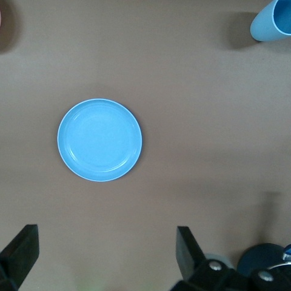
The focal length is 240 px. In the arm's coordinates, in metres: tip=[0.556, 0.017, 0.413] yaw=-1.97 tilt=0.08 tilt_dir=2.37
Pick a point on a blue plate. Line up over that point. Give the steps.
Blue plate: pixel (99, 140)
Spot straight below the gripper: (123, 139)
Gap right in the picture ≈ -0.057 m
Gap up in the picture ≈ -0.001 m
Picture right, in the arm's axes = (cos(yaw), sin(yaw)) = (cos(-1.97), sin(-1.97)) = (-0.389, -0.921)
Picture up, in the arm's axes = (-sin(yaw), cos(yaw)) = (0.921, -0.389)
Move = gap right · picture right + gap up · picture up = -0.057 · (-0.389, -0.921) + (-0.001) · (0.921, -0.389) = (0.021, 0.053) m
Goal = tip + move = (0.556, 0.017) + (0.021, 0.053) = (0.577, 0.070) m
Distance to move = √(0.021² + 0.053²) = 0.057 m
Already lined up (within 0.02 m)? 0.057 ≥ 0.02, so no
